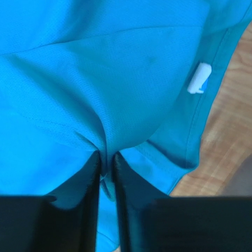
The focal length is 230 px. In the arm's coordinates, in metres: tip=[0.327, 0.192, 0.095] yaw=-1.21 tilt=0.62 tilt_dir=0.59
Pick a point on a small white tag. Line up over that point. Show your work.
Small white tag: at (199, 78)
Spot straight below the gripper: (121, 120)
Offset right in the image: about 0.066 m
Offset up in the image: about 0.042 m
Image right, in the arm's axes = (cos(yaw), sin(yaw)) = (cos(-1.21), sin(-1.21)) = (0.353, -0.936)
Image up, in the arm's axes = (-sin(yaw), cos(yaw)) = (0.936, 0.353)
Move = offset right * image right + offset up * image up = 0.066 * (0.353, -0.936) + 0.042 * (0.936, 0.353) = (0.063, -0.047) m
New position = tip + move = (0.327, 0.192) + (0.063, -0.047) = (0.390, 0.145) m
Distance to move = sqrt(0.063^2 + (-0.047)^2) = 0.079 m
Lined up before moving (within 0.02 m)? 0.079 >= 0.02, so no
